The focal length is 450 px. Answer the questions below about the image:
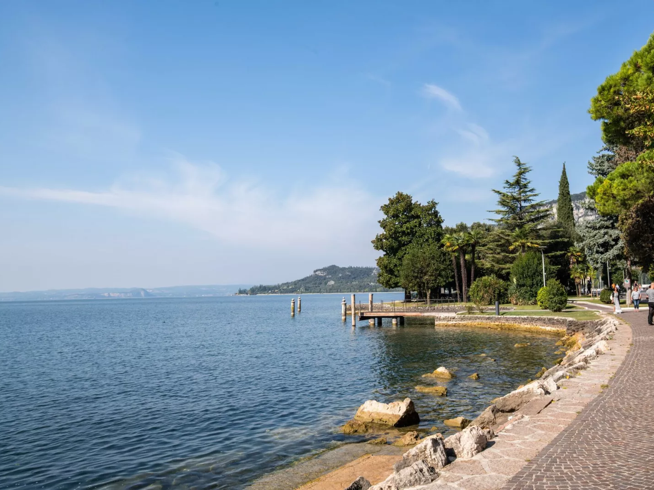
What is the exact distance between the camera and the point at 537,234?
63.6m

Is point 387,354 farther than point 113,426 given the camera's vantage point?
Yes

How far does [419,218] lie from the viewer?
7061 cm

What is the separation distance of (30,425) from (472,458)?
1670cm

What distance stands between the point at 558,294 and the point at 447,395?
87.4 ft

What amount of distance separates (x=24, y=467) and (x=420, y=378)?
621 inches

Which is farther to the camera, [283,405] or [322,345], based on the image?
[322,345]

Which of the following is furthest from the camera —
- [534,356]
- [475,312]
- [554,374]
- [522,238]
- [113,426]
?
[522,238]

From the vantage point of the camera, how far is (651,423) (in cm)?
795

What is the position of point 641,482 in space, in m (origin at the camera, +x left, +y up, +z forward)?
(-3.99, -3.02, 5.56)

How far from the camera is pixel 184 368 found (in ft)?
93.0

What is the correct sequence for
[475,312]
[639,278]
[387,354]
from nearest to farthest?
[387,354], [475,312], [639,278]

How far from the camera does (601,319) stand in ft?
91.5

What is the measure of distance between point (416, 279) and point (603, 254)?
22.0 m

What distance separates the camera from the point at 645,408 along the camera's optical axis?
29.1 feet

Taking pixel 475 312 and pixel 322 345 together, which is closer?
pixel 322 345

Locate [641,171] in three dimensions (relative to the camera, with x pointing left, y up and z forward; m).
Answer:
(-20.55, 4.80, 28.66)

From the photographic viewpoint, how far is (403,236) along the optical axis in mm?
69015

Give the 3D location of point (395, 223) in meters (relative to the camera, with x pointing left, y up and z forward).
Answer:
(-10.75, 3.40, 70.05)

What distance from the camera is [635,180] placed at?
2964cm

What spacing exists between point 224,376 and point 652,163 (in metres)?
23.3

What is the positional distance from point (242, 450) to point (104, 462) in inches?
150

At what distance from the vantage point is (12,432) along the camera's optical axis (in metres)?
16.1
